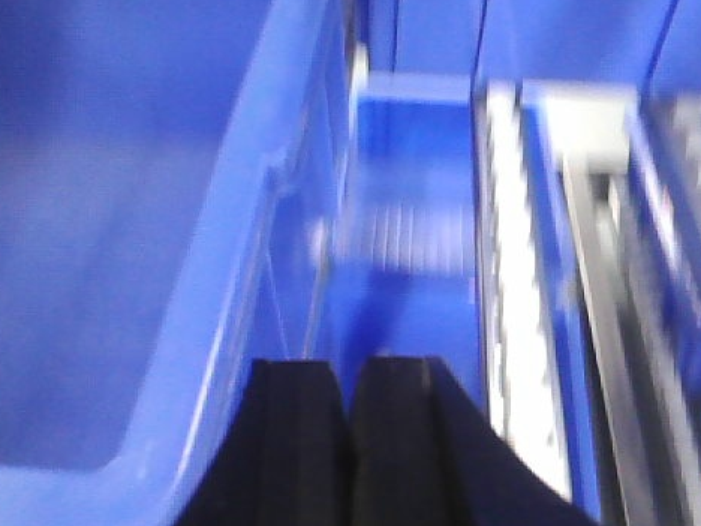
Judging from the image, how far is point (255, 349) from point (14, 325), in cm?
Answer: The distance is about 24.0cm.
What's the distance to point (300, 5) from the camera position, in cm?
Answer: It's 29.4cm away.
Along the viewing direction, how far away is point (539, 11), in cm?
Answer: Looks like 54.1cm.
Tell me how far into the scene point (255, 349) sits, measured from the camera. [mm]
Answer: It's roughly 233mm from the lens.
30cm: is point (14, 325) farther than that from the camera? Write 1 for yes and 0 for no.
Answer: 1
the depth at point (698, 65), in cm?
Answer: Around 57.8cm.
